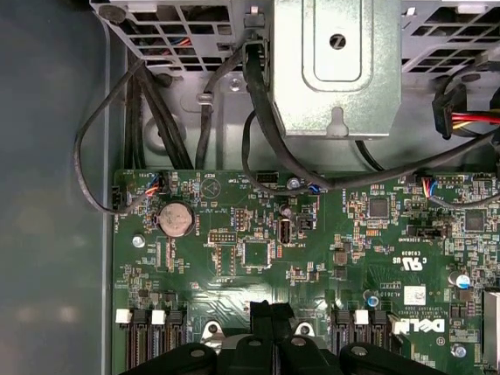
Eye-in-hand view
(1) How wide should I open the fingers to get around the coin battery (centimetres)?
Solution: 2.2
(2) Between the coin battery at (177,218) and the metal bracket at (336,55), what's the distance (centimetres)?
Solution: 12.8
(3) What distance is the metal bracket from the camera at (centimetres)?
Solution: 12.9
